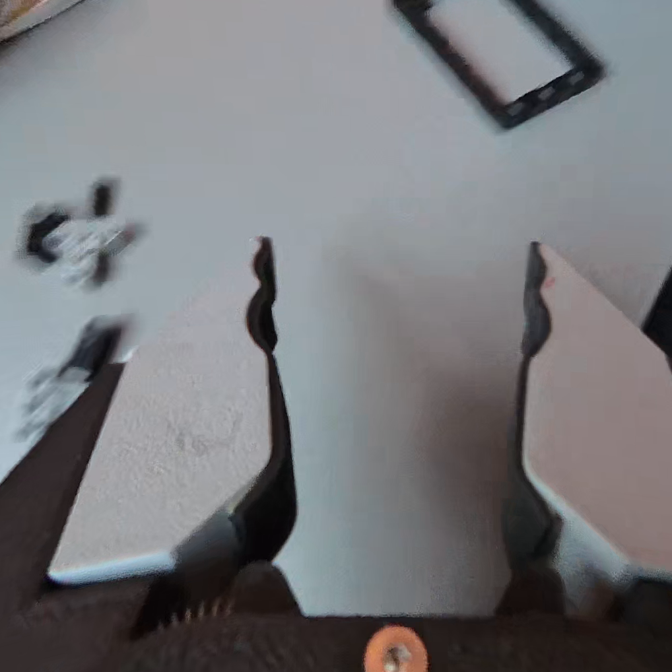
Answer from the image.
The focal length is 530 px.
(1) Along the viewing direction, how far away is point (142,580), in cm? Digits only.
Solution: 6.7
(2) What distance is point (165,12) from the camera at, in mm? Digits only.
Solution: 239
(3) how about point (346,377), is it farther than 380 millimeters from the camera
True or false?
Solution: false
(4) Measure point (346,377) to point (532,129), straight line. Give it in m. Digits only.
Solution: 0.127
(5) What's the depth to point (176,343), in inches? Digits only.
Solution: 3.9
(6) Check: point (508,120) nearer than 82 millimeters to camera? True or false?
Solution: false
